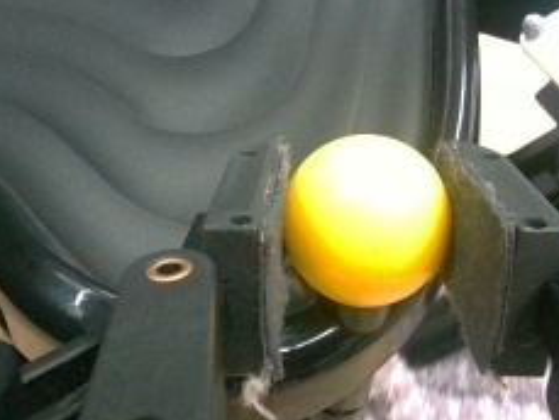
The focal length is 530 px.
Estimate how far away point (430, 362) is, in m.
0.214
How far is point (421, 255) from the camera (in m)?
0.088
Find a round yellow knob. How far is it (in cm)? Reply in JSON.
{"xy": [364, 218], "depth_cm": 8.7}
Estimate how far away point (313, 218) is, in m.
0.089
